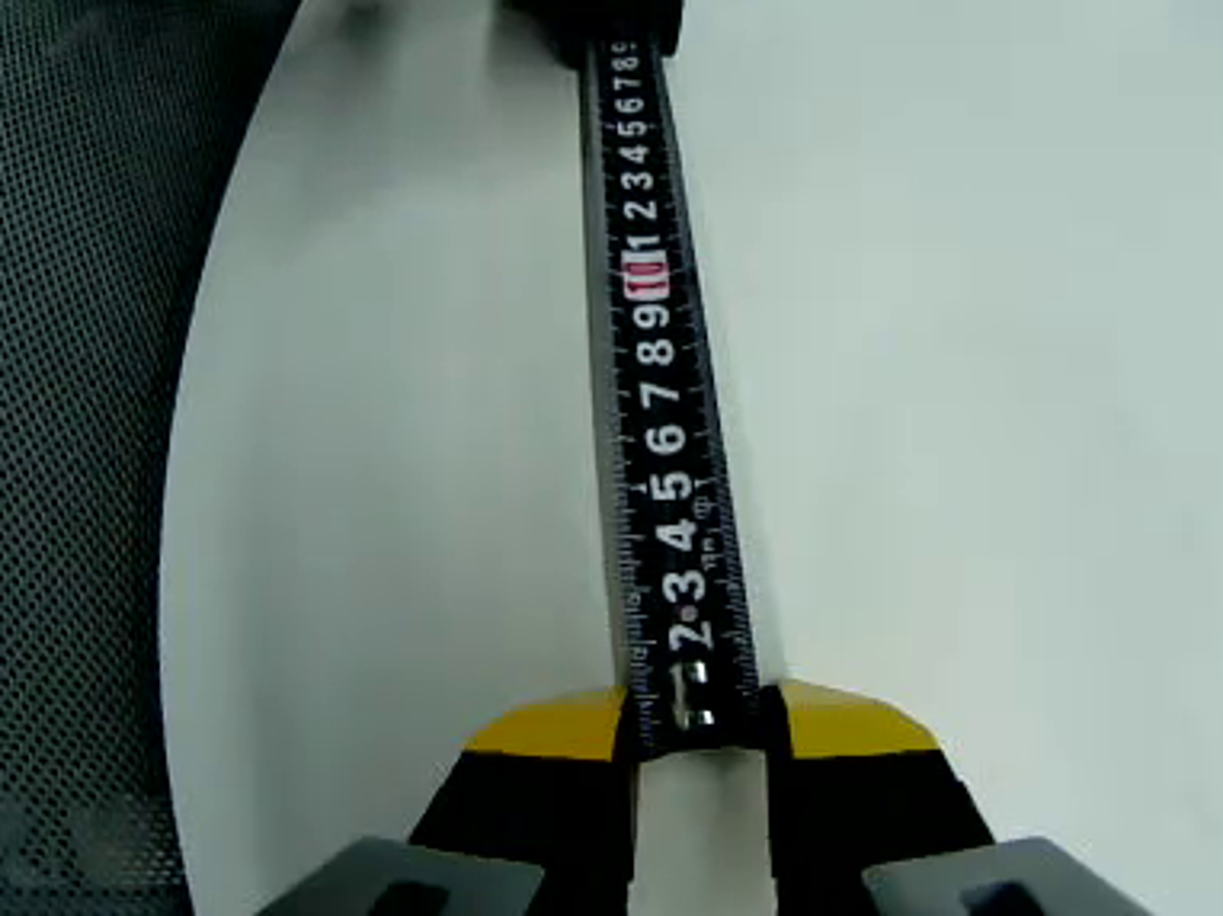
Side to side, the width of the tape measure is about 25 millimeters.
